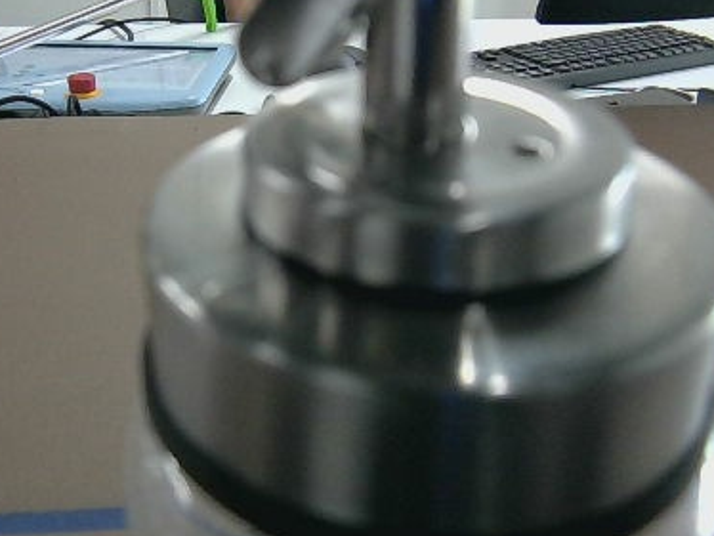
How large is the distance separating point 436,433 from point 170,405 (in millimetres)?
67

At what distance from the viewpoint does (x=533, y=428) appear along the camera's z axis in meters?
0.188

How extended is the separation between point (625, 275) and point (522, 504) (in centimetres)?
6.2

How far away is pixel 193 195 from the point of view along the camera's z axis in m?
0.226

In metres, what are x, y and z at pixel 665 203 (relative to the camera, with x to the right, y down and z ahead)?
(0.097, -0.021, 0.284)

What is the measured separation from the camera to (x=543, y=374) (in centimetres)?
18.7

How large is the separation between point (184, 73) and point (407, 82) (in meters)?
0.820

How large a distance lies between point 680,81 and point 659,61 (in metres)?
0.042

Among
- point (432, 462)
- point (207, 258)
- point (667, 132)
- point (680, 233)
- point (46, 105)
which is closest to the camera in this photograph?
point (432, 462)

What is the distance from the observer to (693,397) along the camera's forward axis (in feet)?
0.793

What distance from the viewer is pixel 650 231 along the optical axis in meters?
0.253

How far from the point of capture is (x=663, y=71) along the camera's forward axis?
1087mm

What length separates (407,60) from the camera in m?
0.191

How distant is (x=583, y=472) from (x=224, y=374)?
8.3cm

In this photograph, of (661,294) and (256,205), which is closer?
(256,205)

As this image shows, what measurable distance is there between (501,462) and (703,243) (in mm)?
135

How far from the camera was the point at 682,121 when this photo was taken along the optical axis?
0.663m

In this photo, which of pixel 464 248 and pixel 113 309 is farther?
pixel 113 309

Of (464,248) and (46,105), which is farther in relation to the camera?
(46,105)

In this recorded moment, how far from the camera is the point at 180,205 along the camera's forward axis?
0.735 feet

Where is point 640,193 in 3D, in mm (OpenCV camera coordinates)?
(85, -23, 269)

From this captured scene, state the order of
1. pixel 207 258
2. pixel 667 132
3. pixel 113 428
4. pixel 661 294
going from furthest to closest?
pixel 667 132 > pixel 113 428 > pixel 661 294 > pixel 207 258

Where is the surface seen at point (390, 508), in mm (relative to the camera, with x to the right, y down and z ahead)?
(7, 51, 190)
